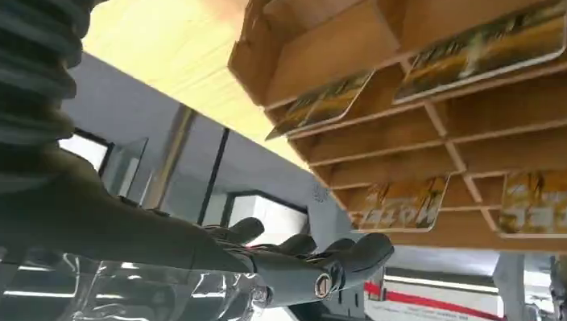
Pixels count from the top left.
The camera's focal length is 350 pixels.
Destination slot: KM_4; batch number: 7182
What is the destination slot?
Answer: KM_4
Is the point at x=472, y=215 in excess of 50 centimeters from the lens? Write 1 for yes and 0 for no.
Answer: 0
With the point at x=136, y=115 as zero, what's the depth of the point at x=420, y=253?
Answer: 295.5 centimeters
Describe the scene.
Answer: A dark robotic hand with several fingers is seen close up, beside a brown wooden rack divided into compartments. Several cards with yellowish pictures sit in the rack, and some show large pale lettering. The view is tilted, with a grey room and a red stripe on a white surface in the background.
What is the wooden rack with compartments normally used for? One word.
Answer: Storage
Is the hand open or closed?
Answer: Open, fingers extended
Find the distance between the point at x=250, y=159 and the camera.
Answer: 277.1 centimeters
What distance is the card at pixel x=484, y=46 from the camera at?
Answer: 11.7 centimeters
